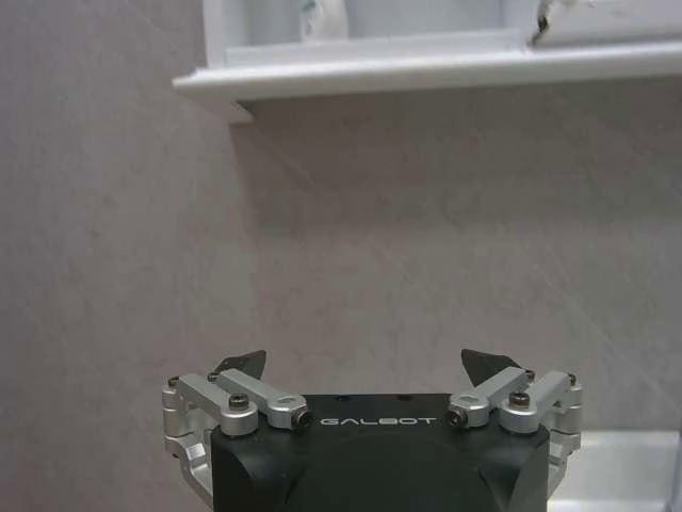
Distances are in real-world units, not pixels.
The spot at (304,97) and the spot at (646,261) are 0.420 m apart.
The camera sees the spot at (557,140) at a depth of 0.450 m.
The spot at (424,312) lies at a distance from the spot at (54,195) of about 0.466 m.
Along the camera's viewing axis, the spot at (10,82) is 0.493 m out.
